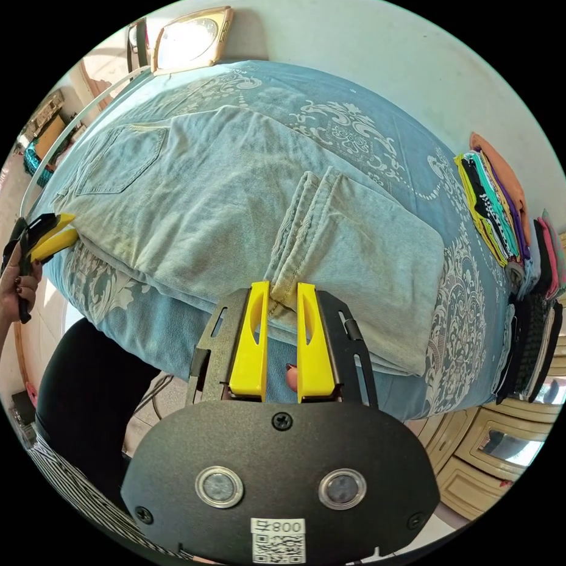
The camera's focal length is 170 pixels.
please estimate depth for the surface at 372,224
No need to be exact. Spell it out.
eleven inches

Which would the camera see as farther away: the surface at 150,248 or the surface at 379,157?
the surface at 379,157

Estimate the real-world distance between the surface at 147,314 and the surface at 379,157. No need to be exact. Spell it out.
twenty-five inches

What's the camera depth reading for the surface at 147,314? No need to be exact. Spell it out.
eight inches

